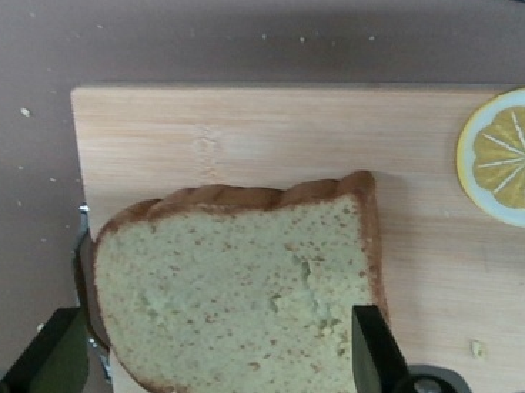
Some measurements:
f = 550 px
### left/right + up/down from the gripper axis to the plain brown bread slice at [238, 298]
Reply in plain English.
To center the plain brown bread slice at [238, 298] on the tool axis, the gripper moves 0.004 meters to the right and 0.034 meters down.

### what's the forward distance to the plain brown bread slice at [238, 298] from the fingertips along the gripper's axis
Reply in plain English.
To be level with the plain brown bread slice at [238, 298], the gripper must still advance 0.090 meters.

